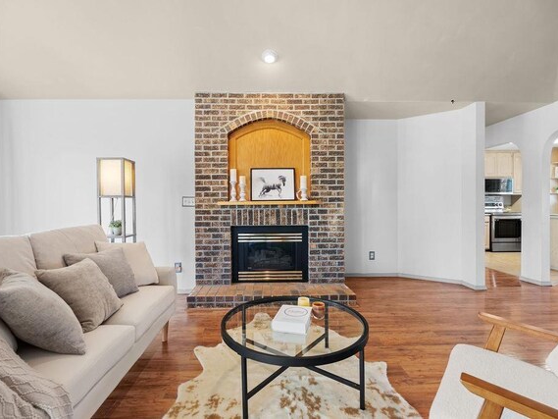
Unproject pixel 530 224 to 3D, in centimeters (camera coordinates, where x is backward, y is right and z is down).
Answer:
(-406, 340, 20)

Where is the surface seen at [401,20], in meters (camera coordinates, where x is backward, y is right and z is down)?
(-2.82, 1.17, -1.81)

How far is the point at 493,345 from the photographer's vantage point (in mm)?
1411

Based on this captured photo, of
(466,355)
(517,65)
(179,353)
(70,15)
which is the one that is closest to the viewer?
(466,355)

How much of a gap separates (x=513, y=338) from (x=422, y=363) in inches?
38.2

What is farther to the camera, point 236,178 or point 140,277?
point 236,178

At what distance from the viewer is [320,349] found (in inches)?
56.5

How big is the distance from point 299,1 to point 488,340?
2891 mm

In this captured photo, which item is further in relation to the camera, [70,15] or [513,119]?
[513,119]

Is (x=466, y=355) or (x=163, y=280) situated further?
(x=163, y=280)

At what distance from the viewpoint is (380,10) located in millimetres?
2736

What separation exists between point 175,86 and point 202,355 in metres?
2.90

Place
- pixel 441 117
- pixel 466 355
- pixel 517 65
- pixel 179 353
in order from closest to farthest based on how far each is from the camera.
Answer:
pixel 466 355, pixel 179 353, pixel 517 65, pixel 441 117

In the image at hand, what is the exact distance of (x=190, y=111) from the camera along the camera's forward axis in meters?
3.70

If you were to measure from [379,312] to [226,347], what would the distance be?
1.61 metres

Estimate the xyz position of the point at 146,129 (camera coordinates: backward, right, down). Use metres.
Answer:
(-3.68, -1.70, -1.03)

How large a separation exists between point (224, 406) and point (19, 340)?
1.04 meters

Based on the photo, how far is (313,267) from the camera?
3616 millimetres

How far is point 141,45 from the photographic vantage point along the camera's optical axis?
9.56 ft

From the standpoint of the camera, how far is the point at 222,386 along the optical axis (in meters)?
1.76

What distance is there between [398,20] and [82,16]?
2.96 metres

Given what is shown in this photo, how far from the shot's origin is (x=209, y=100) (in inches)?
137

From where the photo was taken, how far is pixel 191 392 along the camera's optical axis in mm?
1703
